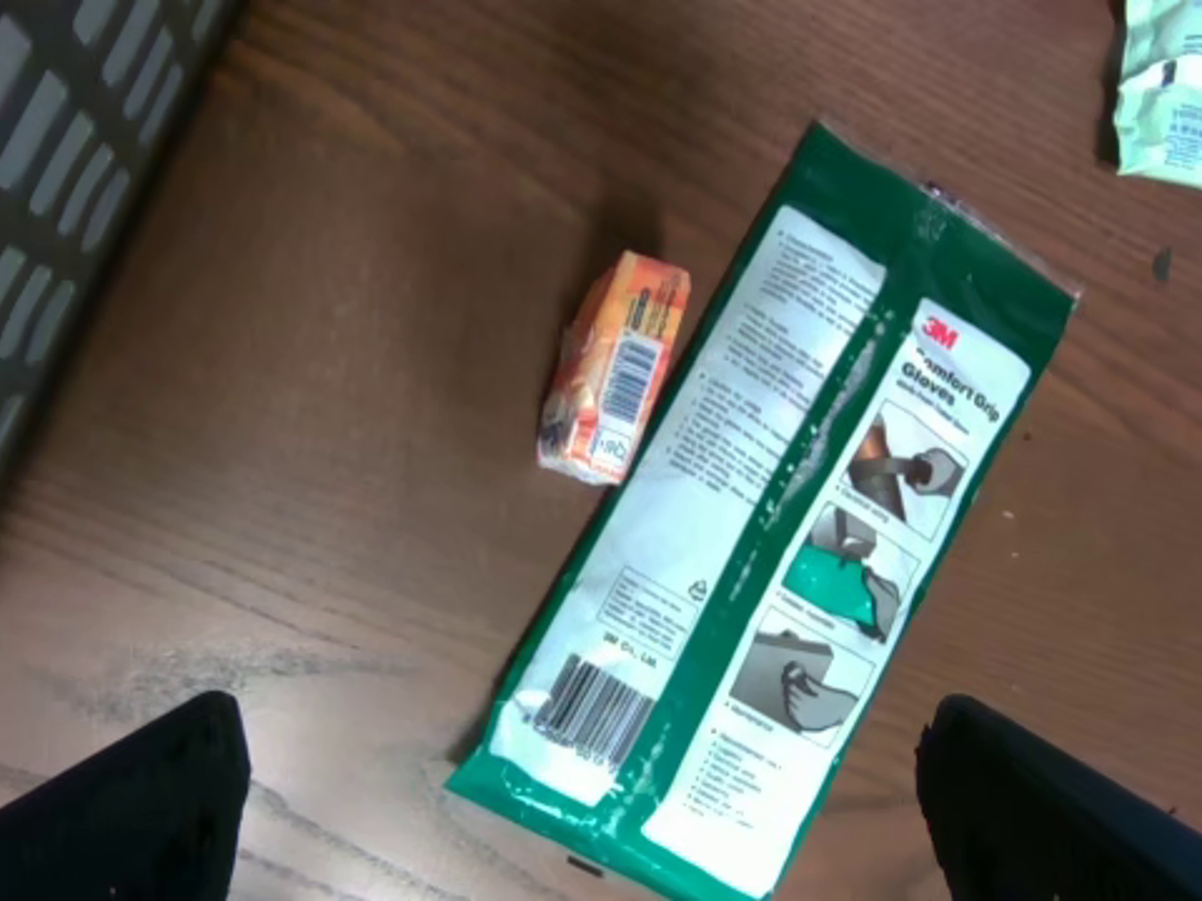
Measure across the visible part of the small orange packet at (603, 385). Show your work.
Actual size ≈ 7.6 cm
Edges: (571, 473), (651, 260)
Size in pixels = √((651 - 571)² + (473 - 260)²) = 228 px
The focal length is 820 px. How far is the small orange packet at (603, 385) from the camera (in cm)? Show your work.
Depth = focal length × actual size / size in pixels = 820 × 7.6 / 228 = 27.3 cm
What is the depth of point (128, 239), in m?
0.288
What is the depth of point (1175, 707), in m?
0.375
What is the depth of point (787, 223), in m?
0.329
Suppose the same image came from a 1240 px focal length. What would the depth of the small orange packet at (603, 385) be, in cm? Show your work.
Depth = focal length × actual size / size in pixels = 1240 × 7.6 / 228 = 41.3 cm
